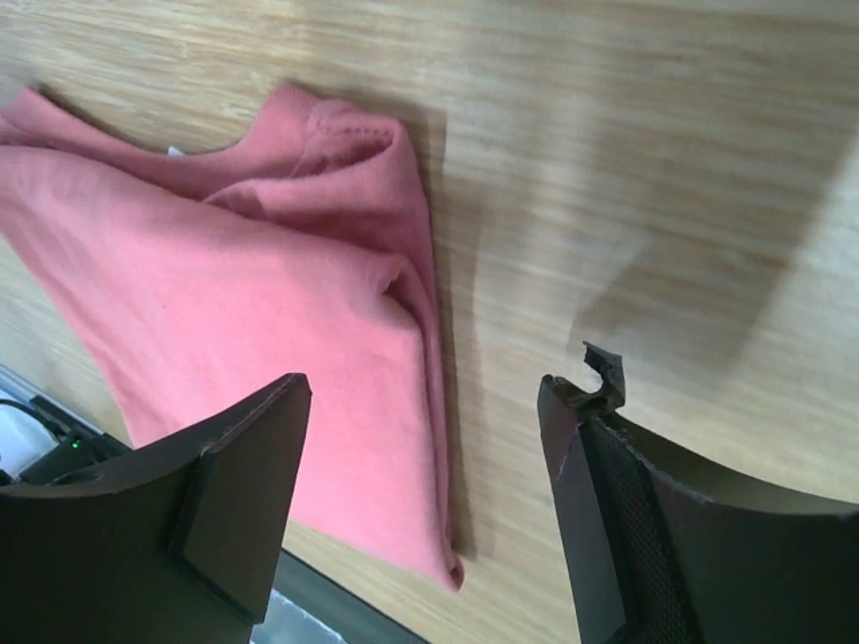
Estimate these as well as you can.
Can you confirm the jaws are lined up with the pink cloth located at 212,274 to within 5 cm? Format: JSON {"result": false}
